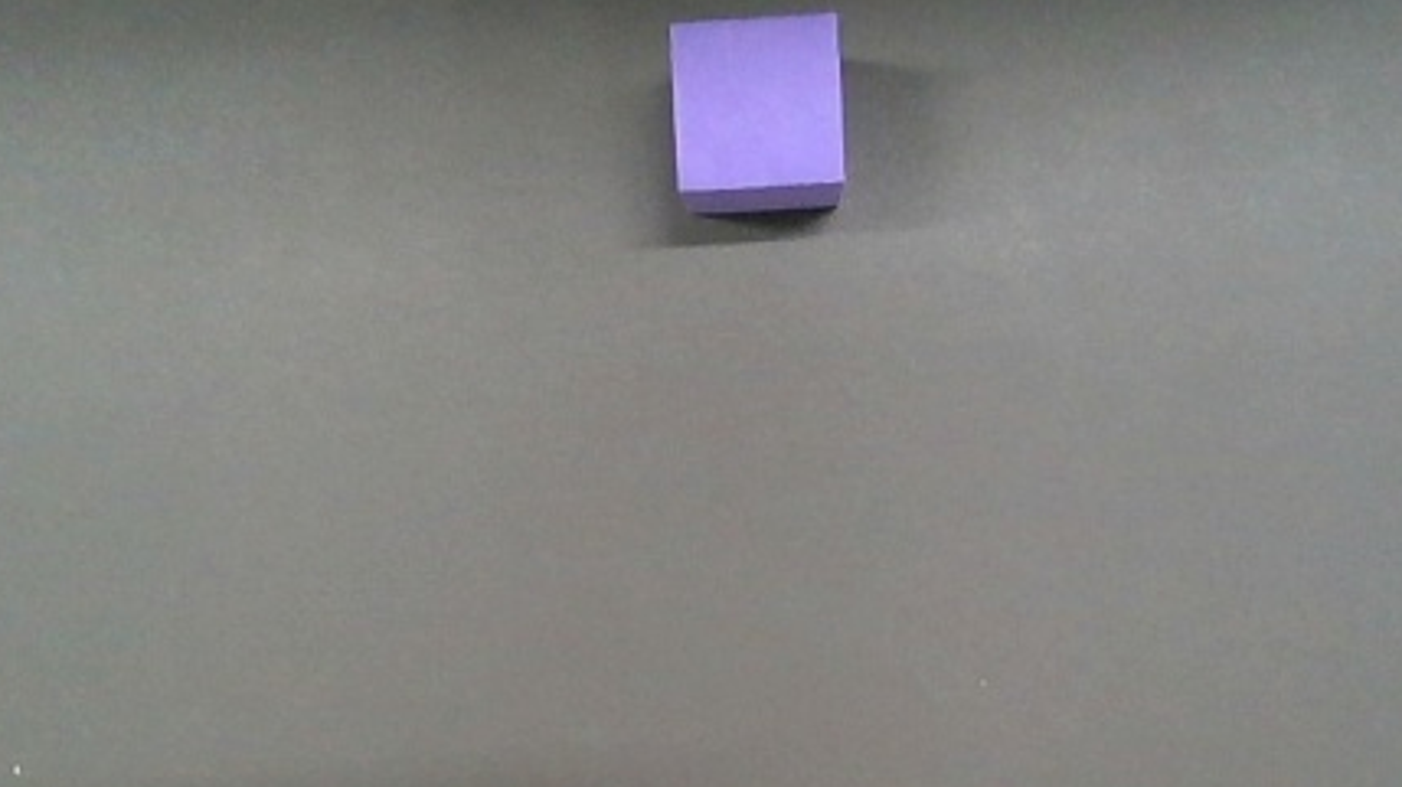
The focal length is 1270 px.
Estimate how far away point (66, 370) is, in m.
0.538
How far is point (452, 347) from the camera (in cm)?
53.0
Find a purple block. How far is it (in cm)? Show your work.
Pixel: (756, 80)
Opposite edges: (673, 119), (840, 110)
Apparent size = √((840 - 673)² + (119 - 110)²) = 167 px
Physical size ≈ 6.0 cm
Distance from the camera = focal length × physical size / apparent size = 1270 × 6.0 / 167 = 45.6 cm
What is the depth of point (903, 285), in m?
0.519
